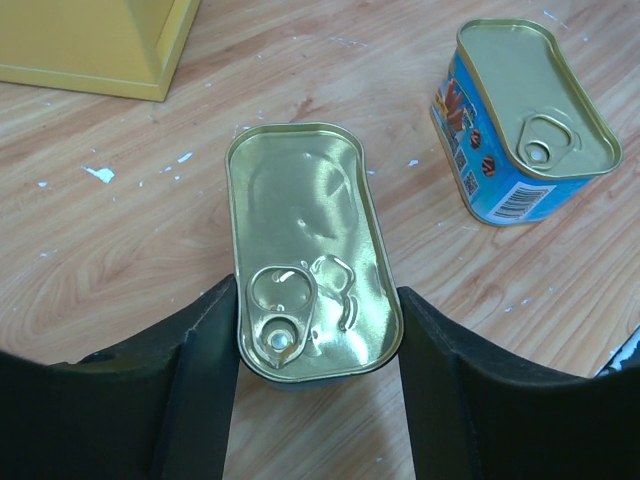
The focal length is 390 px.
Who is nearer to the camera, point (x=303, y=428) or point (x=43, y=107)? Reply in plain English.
In the depth comparison of point (x=303, y=428) and point (x=43, y=107), the closer one is point (x=303, y=428).
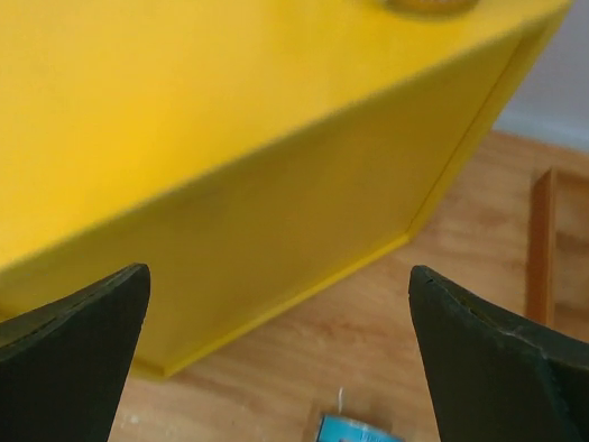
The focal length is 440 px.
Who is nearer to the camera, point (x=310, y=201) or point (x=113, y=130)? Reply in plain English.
In the depth comparison of point (x=310, y=201) and point (x=113, y=130), the closer one is point (x=113, y=130).
